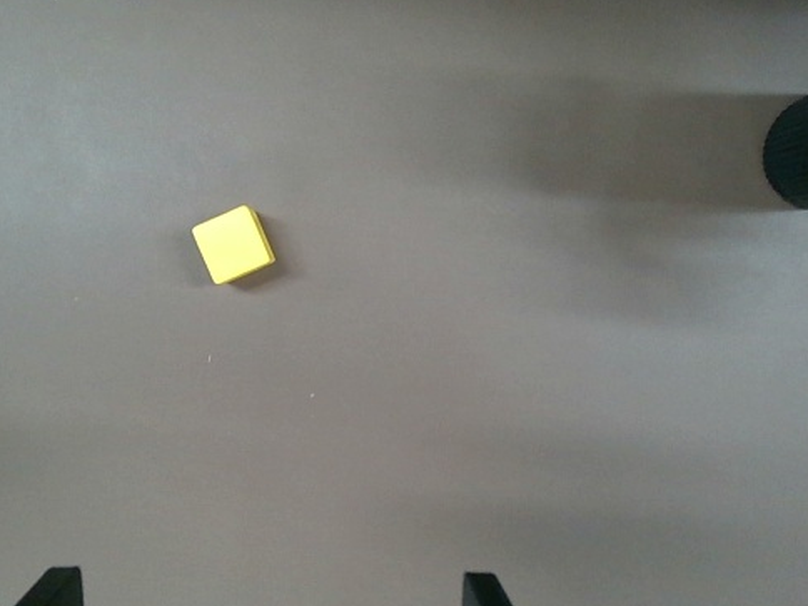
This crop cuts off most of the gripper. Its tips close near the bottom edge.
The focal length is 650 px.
Distance from the claw tips to the block is estimated at thirty-nine centimetres.
